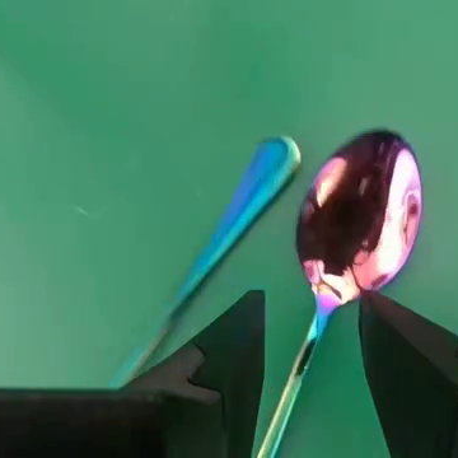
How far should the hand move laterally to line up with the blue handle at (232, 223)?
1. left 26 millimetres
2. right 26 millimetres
1
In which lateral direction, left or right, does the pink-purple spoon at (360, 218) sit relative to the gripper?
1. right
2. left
1
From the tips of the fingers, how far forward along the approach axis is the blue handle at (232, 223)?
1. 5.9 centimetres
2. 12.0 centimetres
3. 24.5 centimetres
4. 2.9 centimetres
1
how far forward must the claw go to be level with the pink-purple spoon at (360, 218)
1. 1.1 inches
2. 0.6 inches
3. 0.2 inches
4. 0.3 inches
1
